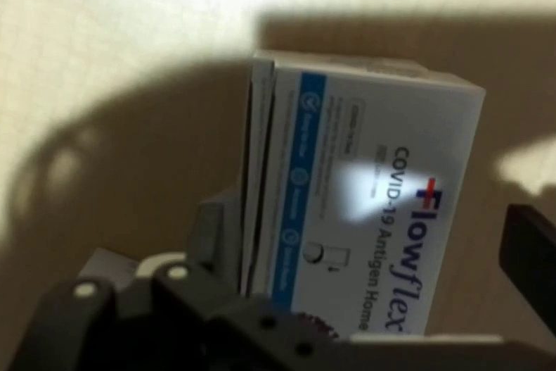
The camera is 218 mm above the work surface.
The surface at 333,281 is 68 mm above the work surface.
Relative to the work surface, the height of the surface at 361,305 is 68 mm.
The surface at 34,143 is 0 mm above the work surface.
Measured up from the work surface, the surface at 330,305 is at 68 mm.
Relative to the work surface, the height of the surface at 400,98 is 67 mm.
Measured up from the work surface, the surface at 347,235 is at 68 mm.
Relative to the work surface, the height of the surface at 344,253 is 68 mm.
